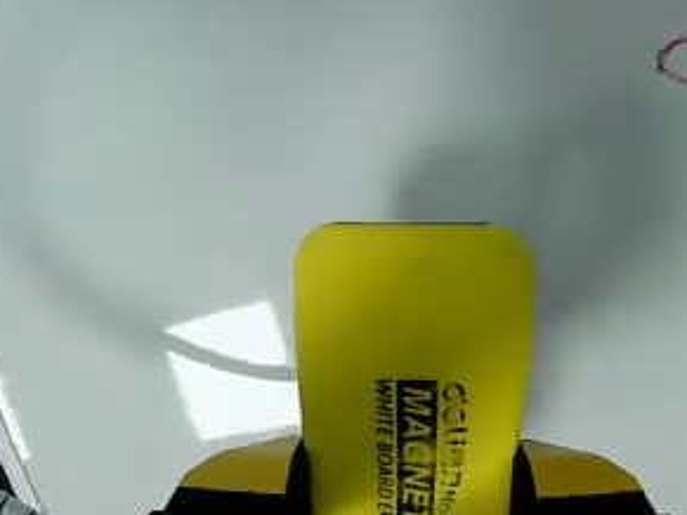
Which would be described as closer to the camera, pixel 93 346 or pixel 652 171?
pixel 652 171

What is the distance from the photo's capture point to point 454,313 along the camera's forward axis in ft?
0.29

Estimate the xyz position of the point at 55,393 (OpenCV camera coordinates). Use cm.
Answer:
(-13.2, 6.2, 19.3)

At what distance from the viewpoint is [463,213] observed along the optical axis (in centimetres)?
16.7

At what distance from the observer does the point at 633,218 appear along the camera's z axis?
16.0cm

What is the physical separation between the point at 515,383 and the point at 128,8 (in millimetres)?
195

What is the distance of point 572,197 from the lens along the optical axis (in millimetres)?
162

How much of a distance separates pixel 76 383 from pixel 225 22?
0.527ft

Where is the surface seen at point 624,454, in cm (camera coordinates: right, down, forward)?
(11.2, 8.4, 17.0)

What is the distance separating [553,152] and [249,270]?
116mm

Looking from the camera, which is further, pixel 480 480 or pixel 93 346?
pixel 93 346

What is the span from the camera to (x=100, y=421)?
19.2cm

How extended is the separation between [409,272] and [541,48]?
0.12 meters

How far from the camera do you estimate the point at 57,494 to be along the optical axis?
0.20m

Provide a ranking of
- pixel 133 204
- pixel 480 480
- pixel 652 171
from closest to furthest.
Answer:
1. pixel 480 480
2. pixel 652 171
3. pixel 133 204

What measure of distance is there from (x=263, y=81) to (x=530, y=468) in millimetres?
149

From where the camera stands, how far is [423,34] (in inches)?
6.39

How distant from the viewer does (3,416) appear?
0.655 feet

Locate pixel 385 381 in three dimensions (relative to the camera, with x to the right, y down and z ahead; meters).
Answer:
(0.008, 0.024, 0.093)

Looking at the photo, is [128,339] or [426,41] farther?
[128,339]

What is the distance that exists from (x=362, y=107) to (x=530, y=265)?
100 millimetres

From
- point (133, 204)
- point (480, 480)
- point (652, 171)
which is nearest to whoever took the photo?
point (480, 480)

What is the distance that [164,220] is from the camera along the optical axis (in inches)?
7.04
